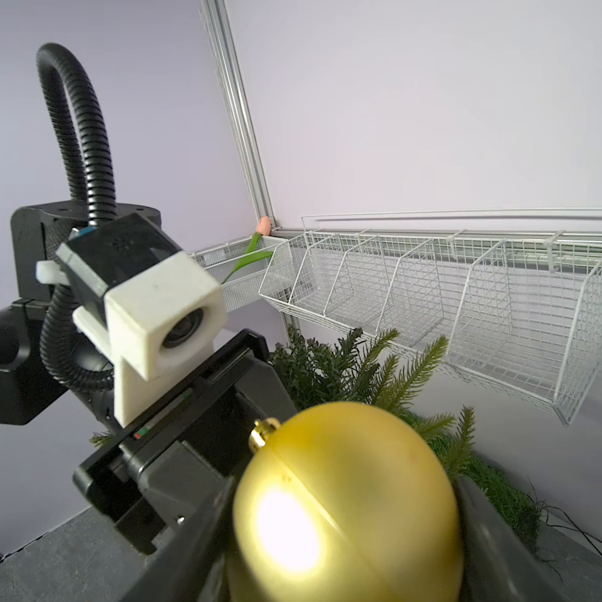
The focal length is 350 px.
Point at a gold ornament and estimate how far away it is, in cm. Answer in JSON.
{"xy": [344, 549], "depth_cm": 6.5}
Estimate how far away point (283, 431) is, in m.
0.082
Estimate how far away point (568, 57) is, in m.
0.328
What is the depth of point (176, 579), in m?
0.065
